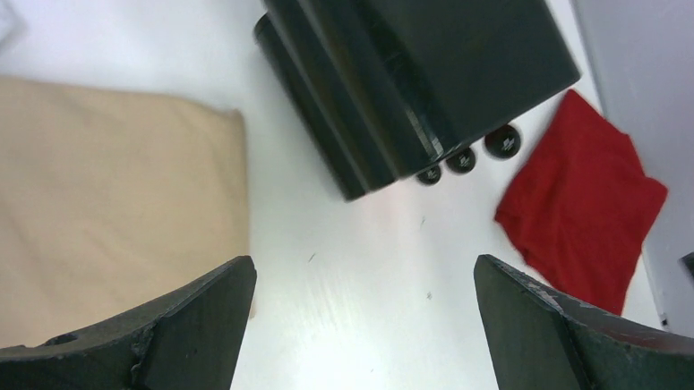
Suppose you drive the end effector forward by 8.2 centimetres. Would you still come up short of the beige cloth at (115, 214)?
yep

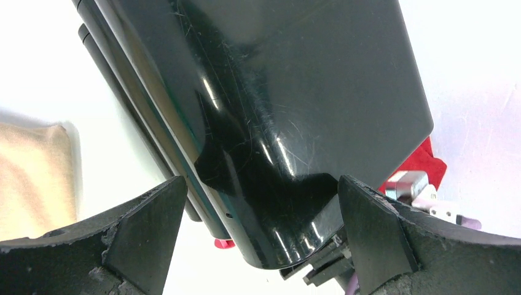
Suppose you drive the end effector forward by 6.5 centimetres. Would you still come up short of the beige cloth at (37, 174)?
nope

